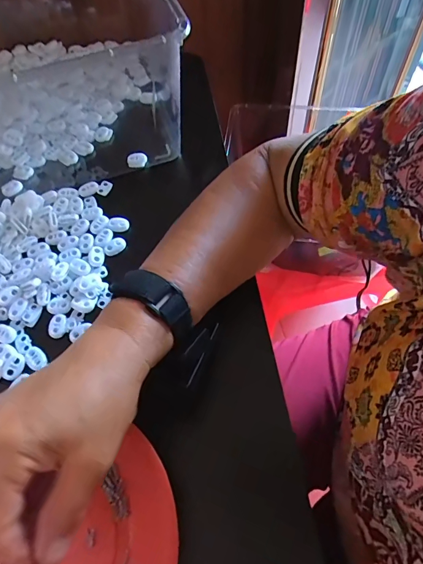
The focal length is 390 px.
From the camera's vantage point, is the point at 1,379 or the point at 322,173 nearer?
the point at 322,173

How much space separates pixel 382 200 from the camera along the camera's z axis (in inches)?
9.12

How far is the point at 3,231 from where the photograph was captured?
1.283 ft

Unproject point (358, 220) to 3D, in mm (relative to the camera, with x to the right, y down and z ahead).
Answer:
(97, -41, 255)

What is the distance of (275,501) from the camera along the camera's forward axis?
1.164ft

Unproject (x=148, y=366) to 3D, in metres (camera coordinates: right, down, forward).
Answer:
(-0.040, 0.053, 0.242)

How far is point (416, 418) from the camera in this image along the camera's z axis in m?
0.224

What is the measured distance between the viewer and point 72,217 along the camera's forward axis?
1.325 ft

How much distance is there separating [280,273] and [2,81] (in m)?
0.485

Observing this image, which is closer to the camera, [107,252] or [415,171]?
[415,171]

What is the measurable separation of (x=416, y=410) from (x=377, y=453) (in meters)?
0.049

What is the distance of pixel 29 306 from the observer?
35.6 centimetres

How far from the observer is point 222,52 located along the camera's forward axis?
69.1 centimetres

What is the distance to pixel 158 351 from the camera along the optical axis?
24.8cm

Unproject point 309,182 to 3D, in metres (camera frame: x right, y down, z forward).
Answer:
(0.069, -0.070, 0.272)

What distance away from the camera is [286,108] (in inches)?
27.34

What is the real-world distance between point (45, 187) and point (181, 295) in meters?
0.253

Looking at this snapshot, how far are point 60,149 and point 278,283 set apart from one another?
0.402m

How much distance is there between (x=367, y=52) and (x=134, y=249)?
73.7 centimetres

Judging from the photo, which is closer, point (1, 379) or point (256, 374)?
point (1, 379)

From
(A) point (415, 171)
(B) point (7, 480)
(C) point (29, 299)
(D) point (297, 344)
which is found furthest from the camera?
(D) point (297, 344)

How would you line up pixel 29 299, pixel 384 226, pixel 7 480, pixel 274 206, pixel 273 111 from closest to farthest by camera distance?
1. pixel 7 480
2. pixel 384 226
3. pixel 274 206
4. pixel 29 299
5. pixel 273 111

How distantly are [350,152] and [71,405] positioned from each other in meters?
0.229
